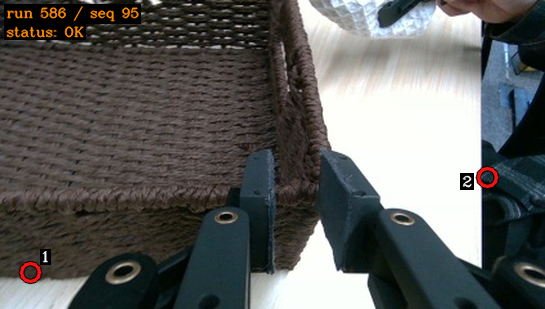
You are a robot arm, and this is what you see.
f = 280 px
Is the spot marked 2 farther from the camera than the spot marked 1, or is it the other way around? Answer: The spot marked 2
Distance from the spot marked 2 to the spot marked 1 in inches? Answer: 17in
